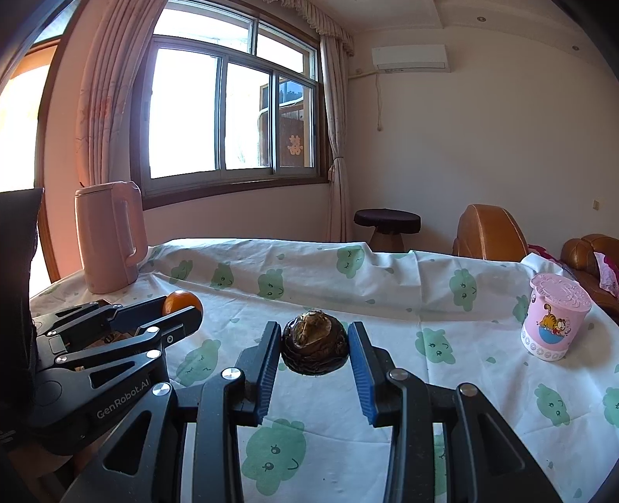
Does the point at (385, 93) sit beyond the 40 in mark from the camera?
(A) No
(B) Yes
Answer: B
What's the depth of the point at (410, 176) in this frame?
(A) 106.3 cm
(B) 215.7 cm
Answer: B
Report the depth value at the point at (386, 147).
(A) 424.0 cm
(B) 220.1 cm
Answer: B
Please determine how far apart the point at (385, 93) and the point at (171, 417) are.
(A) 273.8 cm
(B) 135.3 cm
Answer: A
